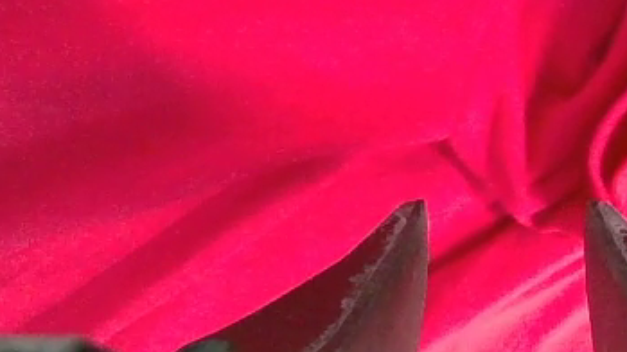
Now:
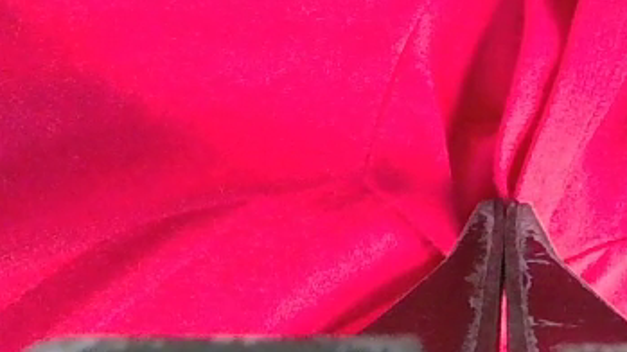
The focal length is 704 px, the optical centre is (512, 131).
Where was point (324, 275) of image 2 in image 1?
hidden
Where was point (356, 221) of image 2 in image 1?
[437, 180]
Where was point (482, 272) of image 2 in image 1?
on the gripper
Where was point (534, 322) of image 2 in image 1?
on the gripper
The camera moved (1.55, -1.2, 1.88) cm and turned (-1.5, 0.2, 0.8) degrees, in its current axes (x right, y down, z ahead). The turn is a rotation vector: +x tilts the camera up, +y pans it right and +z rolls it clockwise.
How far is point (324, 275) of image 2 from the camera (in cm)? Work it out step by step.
Same point in image 1: hidden, so can't triangulate
Estimated depth ≈ 15.5 cm
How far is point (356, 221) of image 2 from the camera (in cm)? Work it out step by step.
Same point in image 1: (437, 180)
Lens distortion: small
With the camera's turn undone = (437, 180) rotated by (1.5, -0.2, -0.8) degrees = (435, 163)
Disparity in x = 435 - 356 = 79 px
Pixels from centre = 435 - 512 = -77 px
Depth = (focal length · move right - pixels from centre · move ahead) / disparity = (704 · 1.55 - (-77) · 1.88) / 79 = (1091.2 - (-144.76)) / 79 = 1235.96 / 79 = 15.6 cm
